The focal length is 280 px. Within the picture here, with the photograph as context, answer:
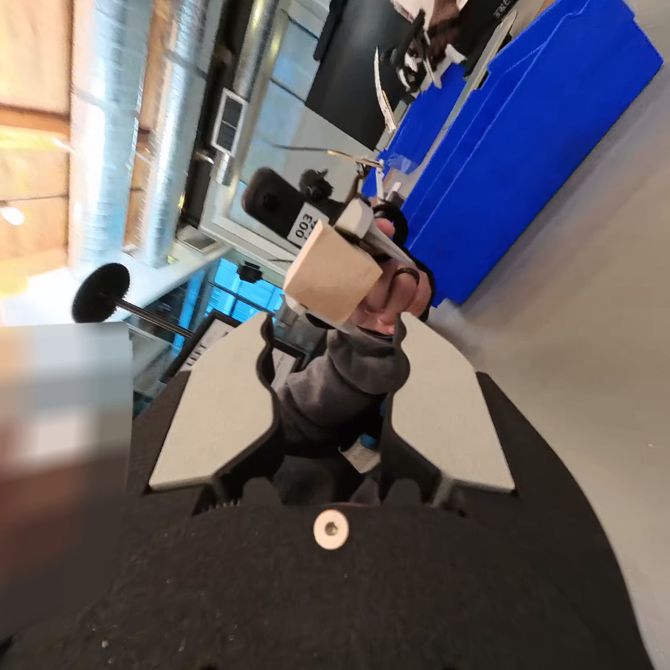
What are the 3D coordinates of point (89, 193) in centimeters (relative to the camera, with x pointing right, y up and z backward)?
(-215.4, 124.3, -246.3)

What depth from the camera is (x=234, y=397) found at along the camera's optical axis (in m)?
0.08

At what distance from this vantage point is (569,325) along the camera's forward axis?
21.5cm

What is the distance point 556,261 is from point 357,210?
20.9cm

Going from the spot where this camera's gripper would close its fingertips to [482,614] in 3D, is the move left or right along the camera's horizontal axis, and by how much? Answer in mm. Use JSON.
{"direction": "right", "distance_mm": 22}

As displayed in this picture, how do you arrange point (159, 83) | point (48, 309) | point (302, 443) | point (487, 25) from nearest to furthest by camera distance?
point (302, 443) → point (487, 25) → point (48, 309) → point (159, 83)

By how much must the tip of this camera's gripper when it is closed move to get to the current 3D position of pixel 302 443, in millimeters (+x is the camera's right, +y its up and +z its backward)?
(-55, -191, -327)

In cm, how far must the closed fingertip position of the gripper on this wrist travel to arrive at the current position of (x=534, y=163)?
30.0

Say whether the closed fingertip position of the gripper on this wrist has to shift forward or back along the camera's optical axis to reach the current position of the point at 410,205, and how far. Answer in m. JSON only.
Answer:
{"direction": "forward", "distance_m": 0.343}

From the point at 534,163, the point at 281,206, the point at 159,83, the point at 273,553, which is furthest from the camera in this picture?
the point at 159,83

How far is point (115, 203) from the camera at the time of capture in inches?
105.78

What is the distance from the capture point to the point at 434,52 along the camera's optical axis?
779 millimetres

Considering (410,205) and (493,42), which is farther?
(493,42)

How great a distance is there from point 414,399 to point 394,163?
109.8 centimetres

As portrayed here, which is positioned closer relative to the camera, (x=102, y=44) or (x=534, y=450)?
(x=534, y=450)

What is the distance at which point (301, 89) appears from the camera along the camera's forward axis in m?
4.11

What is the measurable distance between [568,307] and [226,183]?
200.23 inches

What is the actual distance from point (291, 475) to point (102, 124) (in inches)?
122.79

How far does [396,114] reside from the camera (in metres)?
3.63

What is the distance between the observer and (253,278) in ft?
13.11

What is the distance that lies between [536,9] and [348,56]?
11.067ft

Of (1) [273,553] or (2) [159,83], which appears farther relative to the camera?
(2) [159,83]

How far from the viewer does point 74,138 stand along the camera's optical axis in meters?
2.27

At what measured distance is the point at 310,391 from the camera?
0.45 metres

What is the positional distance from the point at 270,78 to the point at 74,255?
11.879 ft

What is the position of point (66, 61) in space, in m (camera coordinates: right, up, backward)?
(-2.217, 2.258, -2.321)

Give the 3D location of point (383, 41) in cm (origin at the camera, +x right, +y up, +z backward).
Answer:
(50.4, 303.9, -290.9)
